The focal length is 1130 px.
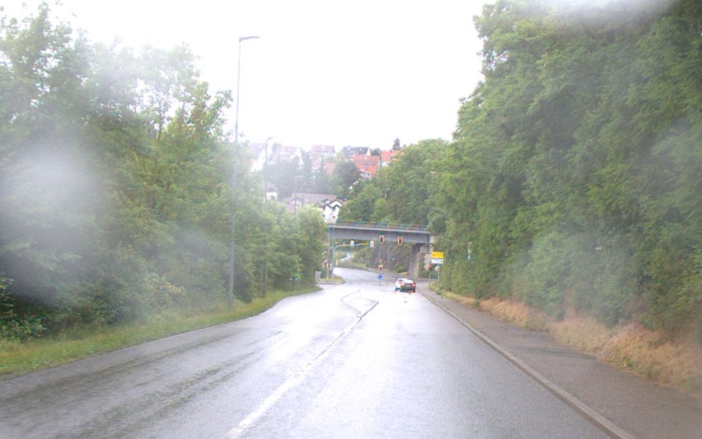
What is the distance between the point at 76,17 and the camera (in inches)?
1036

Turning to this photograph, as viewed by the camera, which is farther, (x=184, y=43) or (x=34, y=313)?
(x=184, y=43)

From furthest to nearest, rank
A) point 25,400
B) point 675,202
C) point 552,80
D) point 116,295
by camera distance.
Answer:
point 116,295, point 552,80, point 675,202, point 25,400

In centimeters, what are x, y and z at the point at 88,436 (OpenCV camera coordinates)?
(-249, 197, 1089)

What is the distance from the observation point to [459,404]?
45.9 ft

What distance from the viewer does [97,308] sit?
27.2 m

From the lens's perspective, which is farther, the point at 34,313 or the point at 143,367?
the point at 34,313

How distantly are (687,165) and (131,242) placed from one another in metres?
15.6

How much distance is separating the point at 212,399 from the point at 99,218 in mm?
15188

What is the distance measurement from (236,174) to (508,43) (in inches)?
639

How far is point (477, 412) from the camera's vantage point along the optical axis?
43.9ft

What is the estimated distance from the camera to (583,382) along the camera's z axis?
16917mm

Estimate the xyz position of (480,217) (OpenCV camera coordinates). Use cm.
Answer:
(815, -11, 7114)

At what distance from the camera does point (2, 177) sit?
854 inches

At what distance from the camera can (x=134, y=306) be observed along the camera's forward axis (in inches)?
1232

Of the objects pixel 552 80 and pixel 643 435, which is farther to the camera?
pixel 552 80

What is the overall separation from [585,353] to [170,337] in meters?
9.95

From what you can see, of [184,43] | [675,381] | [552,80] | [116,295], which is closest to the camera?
[675,381]

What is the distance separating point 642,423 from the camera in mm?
11883

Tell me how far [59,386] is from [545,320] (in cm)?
2456

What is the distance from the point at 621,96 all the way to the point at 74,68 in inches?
468

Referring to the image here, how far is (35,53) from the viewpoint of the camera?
952 inches

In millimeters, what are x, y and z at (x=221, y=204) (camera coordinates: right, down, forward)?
(-4622, -503, 41347)
